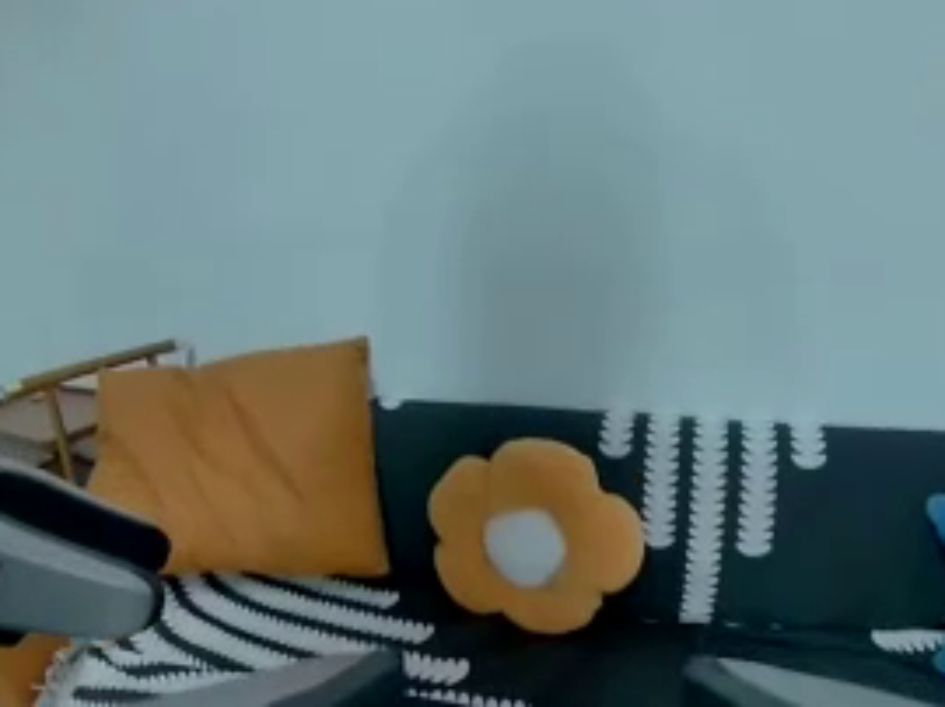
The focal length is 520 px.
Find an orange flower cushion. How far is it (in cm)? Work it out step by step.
Location: (537, 540)
Opposite edges: (456, 463), (597, 604)
Span in pixels = √((597 − 456)² + (604 − 463)²) = 199 px
Real span ≈ 27.9 cm
Depth = focal length × real span / span in pixels = 520 × 27.9 / 199 = 72.9 cm
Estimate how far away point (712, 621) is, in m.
0.728
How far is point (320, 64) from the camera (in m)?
0.696
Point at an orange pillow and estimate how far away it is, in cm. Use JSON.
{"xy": [250, 456], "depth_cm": 77.0}
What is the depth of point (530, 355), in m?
0.790
